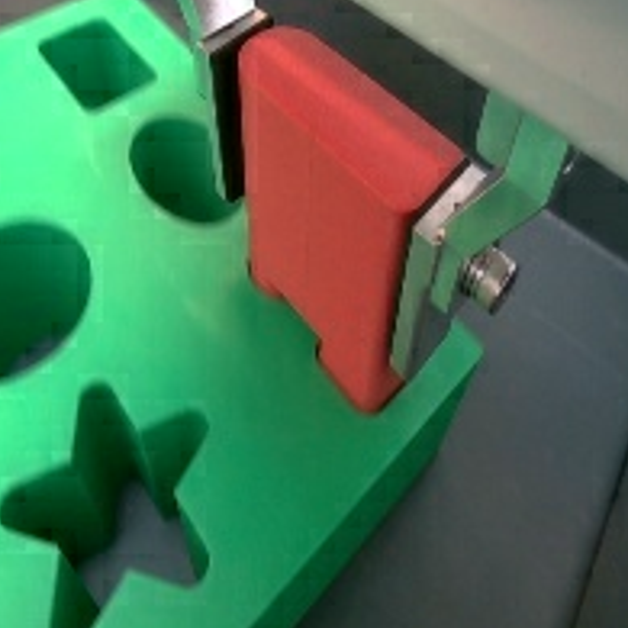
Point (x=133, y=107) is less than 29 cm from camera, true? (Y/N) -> Y
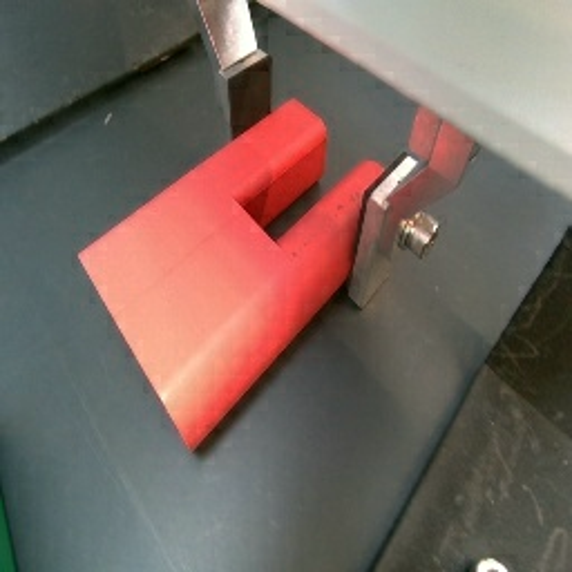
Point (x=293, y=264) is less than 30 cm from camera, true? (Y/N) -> Y
